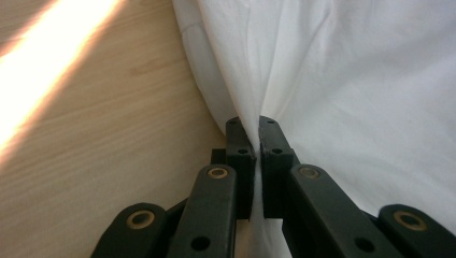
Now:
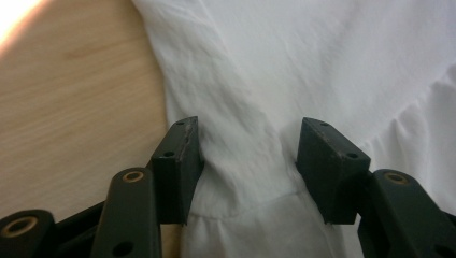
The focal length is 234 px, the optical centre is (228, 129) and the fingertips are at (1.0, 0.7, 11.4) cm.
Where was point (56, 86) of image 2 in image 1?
[125, 102]
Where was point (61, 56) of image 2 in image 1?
[128, 72]
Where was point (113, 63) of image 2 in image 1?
[175, 80]
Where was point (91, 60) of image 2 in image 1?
[155, 77]
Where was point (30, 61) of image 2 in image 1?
[100, 77]
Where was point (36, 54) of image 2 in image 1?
[105, 70]
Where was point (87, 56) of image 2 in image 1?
[151, 73]
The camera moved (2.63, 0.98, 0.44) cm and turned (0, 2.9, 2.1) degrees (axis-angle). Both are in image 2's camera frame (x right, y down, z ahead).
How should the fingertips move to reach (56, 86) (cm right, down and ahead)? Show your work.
Match in image 1: (125, 102)
Lens distortion: small
Corrected for the turn = (125, 102) rotated by (0, -2.9, -2.1) degrees = (110, 105)
Shift in x = 110 − 56 = 54 px
Pixels from centre = 110 − 228 = -118 px
Depth = (focal length × move right − pixels from centre × move ahead) ÷ shift = (234 × 2.63 − (-118) × 0.44) ÷ 54 = (615.42 − (-51.92)) ÷ 54 = 667.34 ÷ 54 = 12.4 cm
Right of the camera = (x − centre x) × depth ÷ focal length = (56 − 228) × 12.4 ÷ 234 = -9.1 cm
Down from the camera = (y − centre y) × depth ÷ focal length = (86 − 129) × 12.4 ÷ 234 = -2.3 cm
Offset = (right, down, depth) − fingertips = (-9.1, -2.3, 12.4) − (1.0, 0.7, 11.4) = (-10.1, -3.0, 1.0) cm
Would closing now pinch that exact spot? no
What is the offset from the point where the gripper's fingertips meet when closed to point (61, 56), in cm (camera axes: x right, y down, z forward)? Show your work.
Match in image 1: (128, 72)
Lens distortion: small
Corrected for the turn = (128, 72) rotated by (0, -2.9, -2.1) degrees = (112, 75)
Shift in x = 112 − 61 = 51 px
Pixels from centre = 112 − 228 = -116 px
Depth = (focal length × move right − pixels from centre × move ahead) ÷ shift = (234 × 2.63 − (-116) × 0.44) ÷ 51 = (615.42 − (-51.04)) ÷ 51 = 666.46 ÷ 51 = 13.1 cm
Right of the camera = (x − centre x) × depth ÷ focal length = (61 − 228) × 13.1 ÷ 234 = -9.3 cm
Down from the camera = (y − centre y) × depth ÷ focal length = (56 − 129) × 13.1 ÷ 234 = -4.1 cm
Offset = (right, down, depth) − fingertips = (-9.3, -4.1, 13.1) − (1.0, 0.7, 11.4) = (-10.3, -4.8, 1.7) cm
Would closing now pinch that exact spot? no
